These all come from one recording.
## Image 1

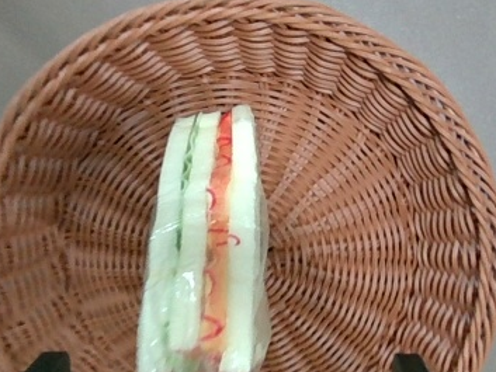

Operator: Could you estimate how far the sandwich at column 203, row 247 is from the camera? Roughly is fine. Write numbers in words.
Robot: twenty-five centimetres
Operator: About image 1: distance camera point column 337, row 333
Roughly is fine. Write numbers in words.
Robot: thirty-four centimetres
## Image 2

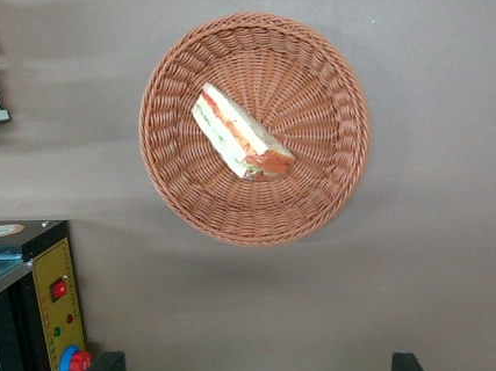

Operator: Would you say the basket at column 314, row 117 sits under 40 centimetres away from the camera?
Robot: no
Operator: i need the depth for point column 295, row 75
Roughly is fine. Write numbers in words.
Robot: sixty centimetres
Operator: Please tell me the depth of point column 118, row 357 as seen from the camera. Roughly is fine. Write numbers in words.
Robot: fourteen centimetres
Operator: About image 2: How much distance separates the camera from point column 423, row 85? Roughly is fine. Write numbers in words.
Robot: sixty centimetres
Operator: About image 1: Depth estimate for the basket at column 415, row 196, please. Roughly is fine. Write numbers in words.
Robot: thirty-two centimetres
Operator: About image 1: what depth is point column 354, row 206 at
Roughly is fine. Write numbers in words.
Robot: thirty-three centimetres
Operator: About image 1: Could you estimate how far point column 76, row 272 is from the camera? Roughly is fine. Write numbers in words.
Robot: thirty-four centimetres
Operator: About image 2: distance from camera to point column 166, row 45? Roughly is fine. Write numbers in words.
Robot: sixty-two centimetres
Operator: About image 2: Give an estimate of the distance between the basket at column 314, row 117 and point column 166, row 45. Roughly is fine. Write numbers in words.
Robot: twenty-two centimetres
